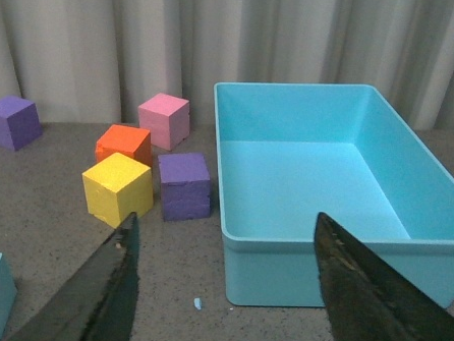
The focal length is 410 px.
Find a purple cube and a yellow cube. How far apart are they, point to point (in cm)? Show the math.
Purple cube: pixel (12, 122), depth ≈ 62.9 cm
Yellow cube: pixel (118, 187), depth ≈ 46.1 cm
Gap across the image ≈ 20.8 cm
Depth gap = 62.9 - 46.1 = 16.8 cm
Straight-line distance = √(gap across the image² + depth gap²) = √(20.8² + 16.8²) = 26.7 cm
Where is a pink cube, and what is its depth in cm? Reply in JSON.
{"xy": [163, 114], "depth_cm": 62.8}
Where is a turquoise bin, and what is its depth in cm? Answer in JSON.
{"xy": [305, 150], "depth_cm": 63.9}
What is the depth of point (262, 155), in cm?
62.8
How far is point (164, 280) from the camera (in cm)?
42.6
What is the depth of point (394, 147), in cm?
52.7
